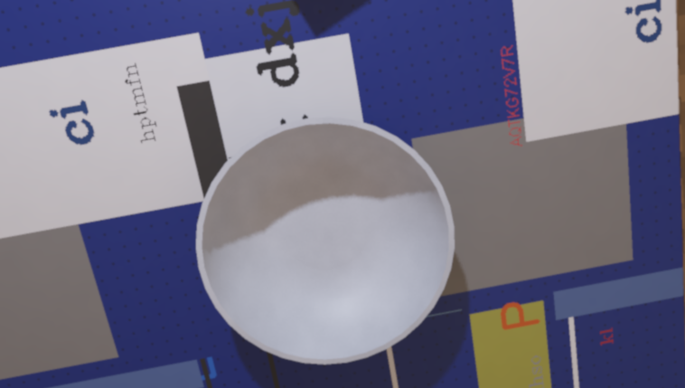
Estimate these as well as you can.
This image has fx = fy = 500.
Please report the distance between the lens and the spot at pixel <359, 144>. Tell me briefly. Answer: 276 millimetres from the camera.
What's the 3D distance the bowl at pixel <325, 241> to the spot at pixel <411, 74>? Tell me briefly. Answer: About 109 millimetres apart.
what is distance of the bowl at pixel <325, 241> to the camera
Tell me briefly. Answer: It's roughly 302 millimetres from the lens.
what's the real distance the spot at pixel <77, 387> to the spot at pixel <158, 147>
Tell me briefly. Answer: It comes to 163 millimetres.
